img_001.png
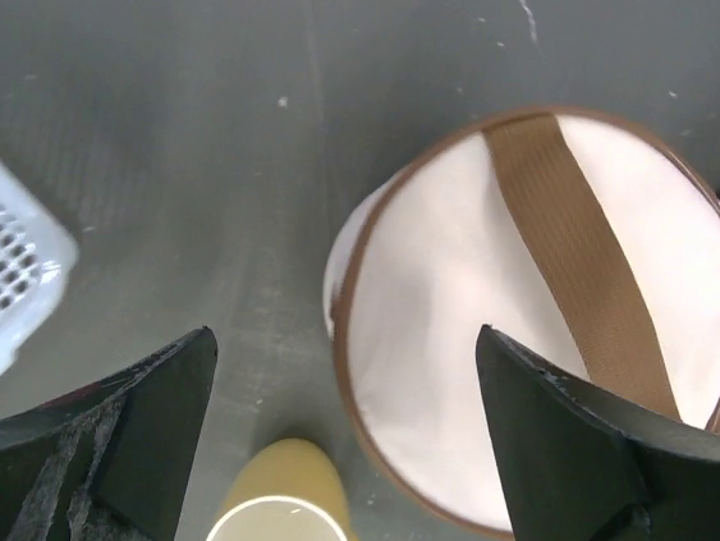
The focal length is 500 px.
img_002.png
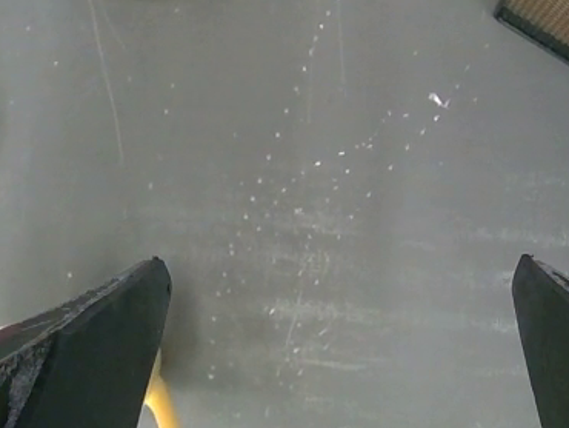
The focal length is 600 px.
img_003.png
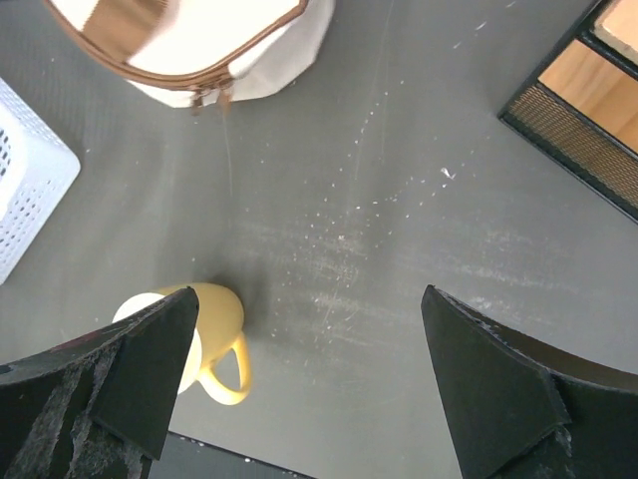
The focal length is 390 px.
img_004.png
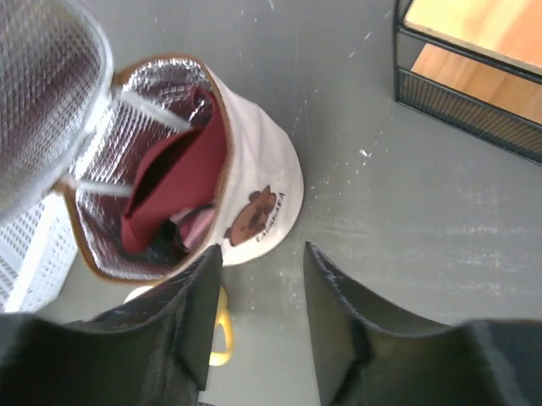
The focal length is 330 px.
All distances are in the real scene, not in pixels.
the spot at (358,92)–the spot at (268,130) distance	12 cm
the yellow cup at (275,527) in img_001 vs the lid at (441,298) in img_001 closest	The lid
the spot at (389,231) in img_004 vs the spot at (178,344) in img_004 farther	The spot at (389,231) in img_004
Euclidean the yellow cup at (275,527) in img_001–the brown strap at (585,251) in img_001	22 cm
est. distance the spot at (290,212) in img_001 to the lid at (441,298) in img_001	19 cm
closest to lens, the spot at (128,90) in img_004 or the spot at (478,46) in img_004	The spot at (478,46) in img_004
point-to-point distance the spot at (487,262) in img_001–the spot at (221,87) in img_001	24 cm
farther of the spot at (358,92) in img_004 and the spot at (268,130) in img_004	The spot at (358,92) in img_004
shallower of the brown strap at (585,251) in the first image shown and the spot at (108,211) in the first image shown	The brown strap at (585,251) in the first image shown
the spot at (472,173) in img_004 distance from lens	31 cm
